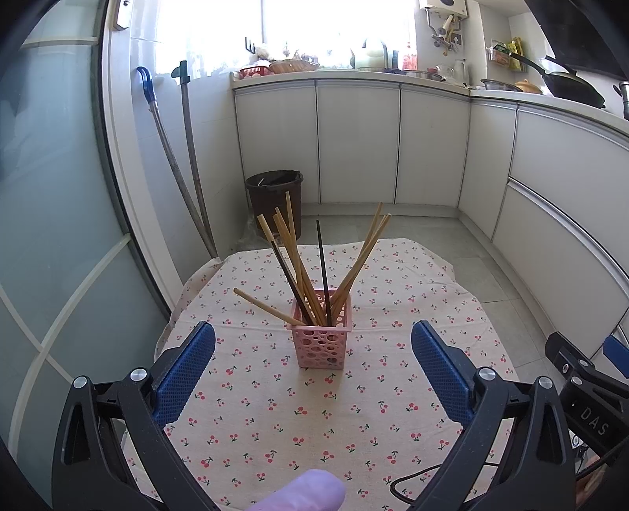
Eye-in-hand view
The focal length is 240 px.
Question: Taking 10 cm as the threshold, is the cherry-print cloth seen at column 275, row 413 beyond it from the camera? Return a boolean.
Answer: true

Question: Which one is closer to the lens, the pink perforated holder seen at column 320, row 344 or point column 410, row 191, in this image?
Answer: The pink perforated holder seen at column 320, row 344 is closer to the camera.

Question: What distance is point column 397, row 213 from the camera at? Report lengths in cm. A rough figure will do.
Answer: Somewhere near 130 cm.

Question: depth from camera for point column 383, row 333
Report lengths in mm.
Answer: 382 mm or so.

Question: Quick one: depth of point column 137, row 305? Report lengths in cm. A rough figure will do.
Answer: Close to 36 cm.

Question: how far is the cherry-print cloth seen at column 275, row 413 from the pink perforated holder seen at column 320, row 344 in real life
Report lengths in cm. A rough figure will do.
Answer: About 12 cm apart.

